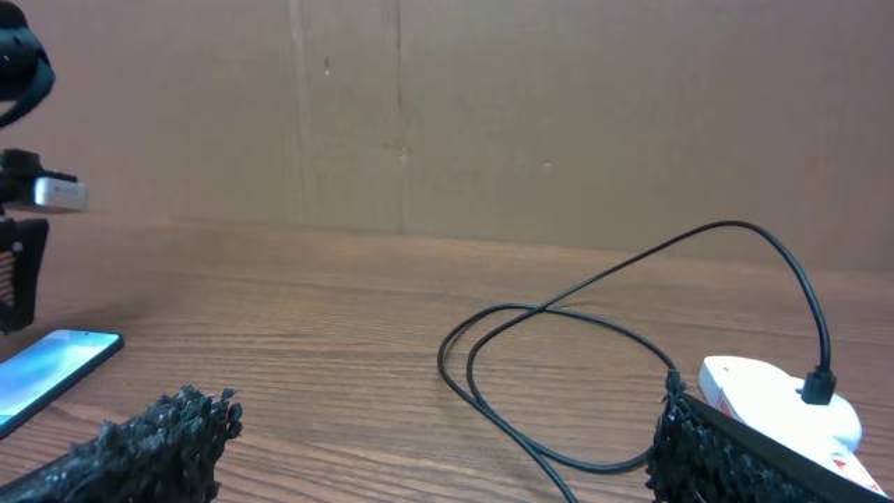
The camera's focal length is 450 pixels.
Operator: do i go right to grab the phone?
Robot: no
